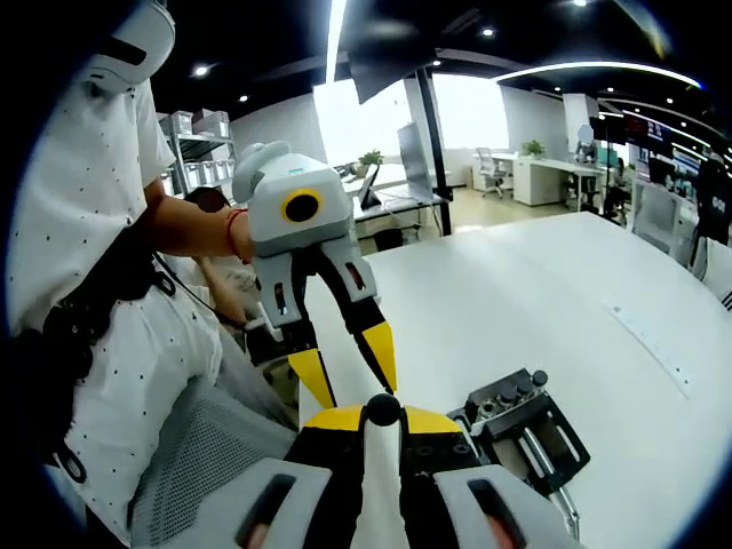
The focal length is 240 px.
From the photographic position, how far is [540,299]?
0.39 metres

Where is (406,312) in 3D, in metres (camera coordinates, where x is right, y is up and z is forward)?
(0.055, -0.041, 0.435)

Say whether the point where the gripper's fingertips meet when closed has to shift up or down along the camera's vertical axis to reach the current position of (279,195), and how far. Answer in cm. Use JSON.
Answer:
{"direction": "up", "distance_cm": 12.2}

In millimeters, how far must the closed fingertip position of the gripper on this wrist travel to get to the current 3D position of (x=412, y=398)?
185

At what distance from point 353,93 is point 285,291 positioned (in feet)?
15.22

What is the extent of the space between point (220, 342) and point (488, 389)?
0.33m

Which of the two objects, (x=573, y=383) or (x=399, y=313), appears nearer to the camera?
(x=573, y=383)

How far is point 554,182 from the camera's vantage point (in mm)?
2808

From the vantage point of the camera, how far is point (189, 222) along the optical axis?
235 mm

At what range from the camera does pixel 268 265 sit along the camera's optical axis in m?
0.17

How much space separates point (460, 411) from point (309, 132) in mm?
4546

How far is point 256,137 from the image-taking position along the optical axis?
11.108 feet

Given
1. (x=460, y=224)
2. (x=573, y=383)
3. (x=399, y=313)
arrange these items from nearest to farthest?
(x=573, y=383) → (x=399, y=313) → (x=460, y=224)

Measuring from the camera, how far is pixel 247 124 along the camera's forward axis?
3.23m

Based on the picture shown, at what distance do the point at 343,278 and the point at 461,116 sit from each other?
5012 millimetres

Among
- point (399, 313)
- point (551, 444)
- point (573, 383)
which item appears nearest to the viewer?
point (551, 444)

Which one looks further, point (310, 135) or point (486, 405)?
point (310, 135)

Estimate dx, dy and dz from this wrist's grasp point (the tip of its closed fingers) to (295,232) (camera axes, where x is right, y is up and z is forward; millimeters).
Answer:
(-62, 103, 38)

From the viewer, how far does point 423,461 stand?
6.4 cm

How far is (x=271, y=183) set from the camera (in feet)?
0.43

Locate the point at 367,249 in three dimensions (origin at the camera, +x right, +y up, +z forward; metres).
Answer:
(-0.090, 0.417, 2.486)

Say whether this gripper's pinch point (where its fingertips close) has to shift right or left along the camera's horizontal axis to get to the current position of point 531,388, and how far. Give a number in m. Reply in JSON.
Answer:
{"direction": "right", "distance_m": 0.154}

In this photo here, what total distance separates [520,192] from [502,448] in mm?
4013

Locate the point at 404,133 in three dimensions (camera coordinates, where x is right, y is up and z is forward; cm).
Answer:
(9.6, 54.2, 70.8)

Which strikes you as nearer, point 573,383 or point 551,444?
point 551,444

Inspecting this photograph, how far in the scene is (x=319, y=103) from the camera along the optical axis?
3.26 meters

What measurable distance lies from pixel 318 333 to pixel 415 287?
21.6cm
